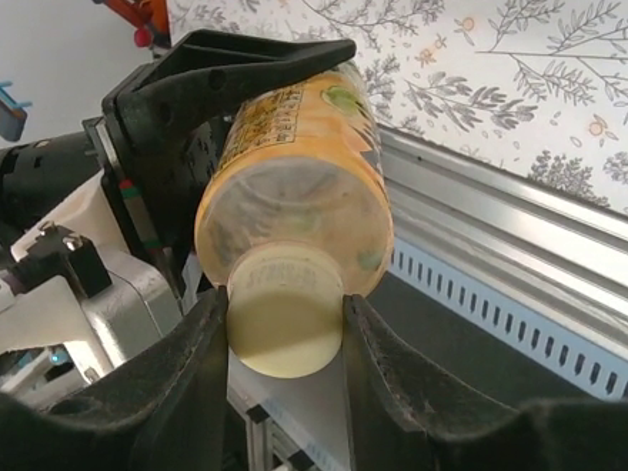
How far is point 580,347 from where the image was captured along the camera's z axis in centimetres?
38.4

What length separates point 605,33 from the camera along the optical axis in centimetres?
30.5

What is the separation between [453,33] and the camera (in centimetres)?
38.0

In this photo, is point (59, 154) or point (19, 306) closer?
point (19, 306)

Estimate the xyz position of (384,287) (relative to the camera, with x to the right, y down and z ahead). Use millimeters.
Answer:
(66, 49, 533)

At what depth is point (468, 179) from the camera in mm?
411

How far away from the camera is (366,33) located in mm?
443

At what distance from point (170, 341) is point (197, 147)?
0.162 meters

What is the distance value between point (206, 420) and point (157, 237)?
0.488 feet

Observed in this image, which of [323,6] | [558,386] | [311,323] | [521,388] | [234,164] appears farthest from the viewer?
[323,6]

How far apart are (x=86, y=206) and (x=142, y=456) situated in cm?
15.1

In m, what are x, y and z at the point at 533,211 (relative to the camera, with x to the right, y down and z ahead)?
(0.146, -0.016, 0.378)

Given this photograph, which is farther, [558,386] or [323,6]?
[323,6]

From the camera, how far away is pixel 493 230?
409 mm

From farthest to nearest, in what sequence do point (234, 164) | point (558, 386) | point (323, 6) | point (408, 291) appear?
point (408, 291) > point (323, 6) > point (558, 386) > point (234, 164)

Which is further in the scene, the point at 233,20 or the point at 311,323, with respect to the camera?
the point at 233,20

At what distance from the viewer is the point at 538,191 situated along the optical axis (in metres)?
0.369

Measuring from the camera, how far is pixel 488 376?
0.461 meters

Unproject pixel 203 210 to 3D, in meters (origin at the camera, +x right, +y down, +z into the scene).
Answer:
(-0.033, -0.008, 0.168)

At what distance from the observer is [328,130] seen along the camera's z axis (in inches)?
7.22

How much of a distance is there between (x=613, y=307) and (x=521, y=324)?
73mm

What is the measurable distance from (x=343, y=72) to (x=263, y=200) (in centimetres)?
11.4

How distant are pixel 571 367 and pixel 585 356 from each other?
17 millimetres
